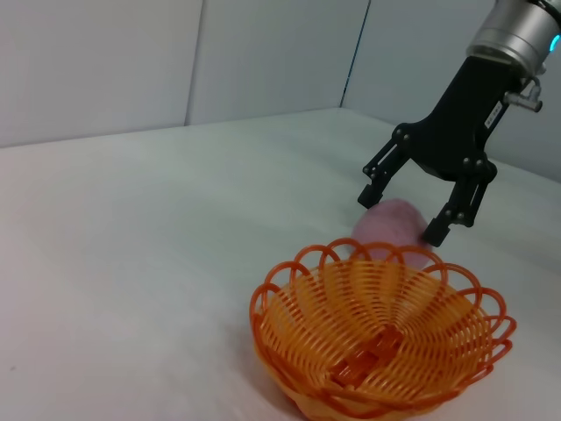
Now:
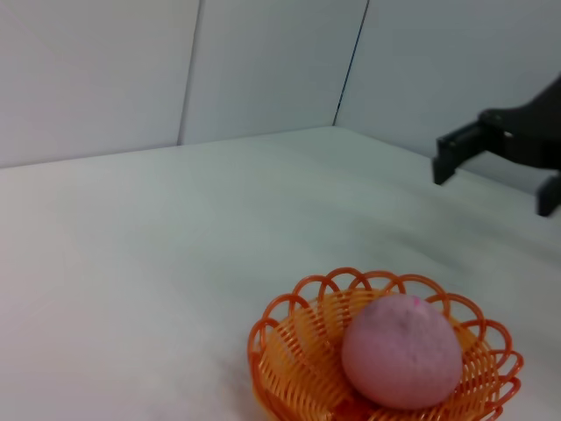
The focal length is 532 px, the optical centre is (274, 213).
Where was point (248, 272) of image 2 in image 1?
[252, 245]
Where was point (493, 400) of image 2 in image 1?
[485, 360]
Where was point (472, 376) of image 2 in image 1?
[467, 341]
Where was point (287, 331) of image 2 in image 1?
[288, 296]
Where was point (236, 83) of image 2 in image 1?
[242, 64]
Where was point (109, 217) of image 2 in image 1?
[117, 193]
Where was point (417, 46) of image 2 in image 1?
[423, 28]
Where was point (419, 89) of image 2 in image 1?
[425, 70]
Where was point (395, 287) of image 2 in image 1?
[395, 257]
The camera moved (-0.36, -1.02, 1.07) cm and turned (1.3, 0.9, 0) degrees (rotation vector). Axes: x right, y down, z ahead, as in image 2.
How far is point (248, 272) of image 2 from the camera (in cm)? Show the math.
In image 1: (252, 245)
Lens distortion: small
Without the rotation = (252, 245) rotated by (-1.3, -0.9, 0) degrees = (244, 257)
Parallax in y = 257 - 272 = -15 px
Pixels from centre = 257 - 213 = 44 px
Depth = (focal length * move down - pixels from centre * move ahead) / parallax = (532 * (-1.02) - 44 * 1.07) / (-15) = (-542.64 - 47.08) / (-15) = -589.72 / (-15) = 39.3 cm
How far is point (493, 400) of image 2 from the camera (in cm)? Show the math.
In image 1: (485, 360)
Lens distortion: small
Without the rotation = (485, 360) rotated by (-1.3, -0.9, 0) degrees = (477, 372)
Parallax in y = 372 - 400 = -28 px
Pixels from centre = 372 - 213 = 159 px
Depth = (focal length * move down - pixels from centre * move ahead) / parallax = (532 * (-1.02) - 159 * 1.07) / (-28) = (-542.64 - 170.13) / (-28) = -712.77 / (-28) = 25.5 cm
